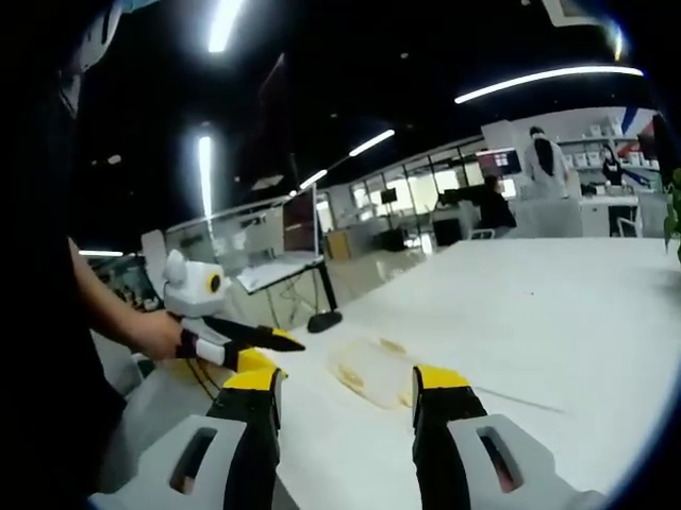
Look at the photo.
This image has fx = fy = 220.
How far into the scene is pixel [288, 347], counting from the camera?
approximately 0.267 m
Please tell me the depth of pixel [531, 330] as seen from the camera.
approximately 0.293 m
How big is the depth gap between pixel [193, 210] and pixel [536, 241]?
approximately 3.611 m
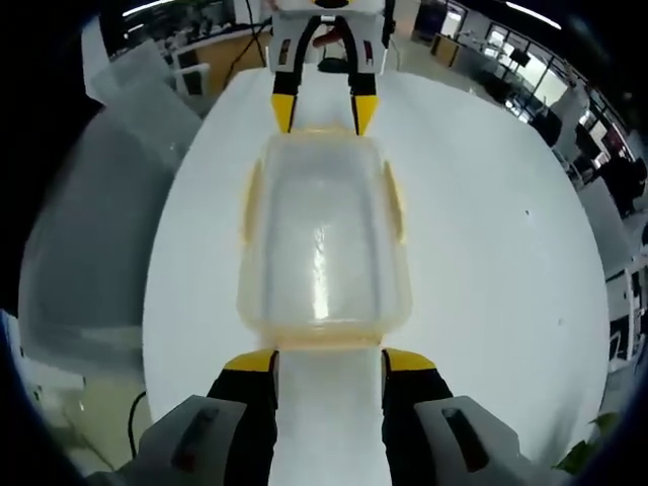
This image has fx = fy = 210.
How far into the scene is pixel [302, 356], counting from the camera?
approximately 0.180 m
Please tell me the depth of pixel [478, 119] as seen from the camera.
approximately 0.380 m
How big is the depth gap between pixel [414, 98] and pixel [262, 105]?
approximately 0.050 m
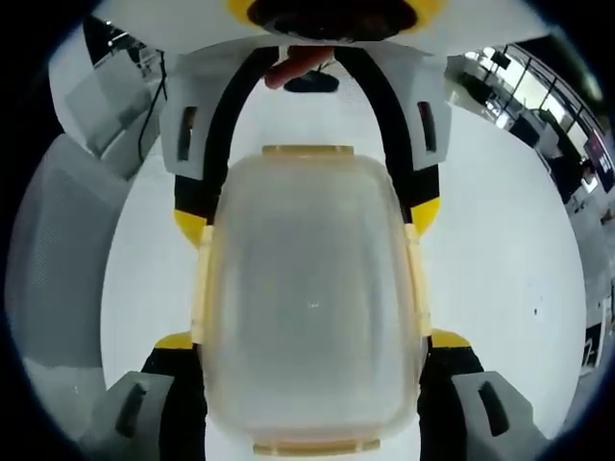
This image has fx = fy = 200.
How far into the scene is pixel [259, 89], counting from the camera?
approximately 0.302 m
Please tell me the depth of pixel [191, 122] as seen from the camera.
approximately 0.062 m
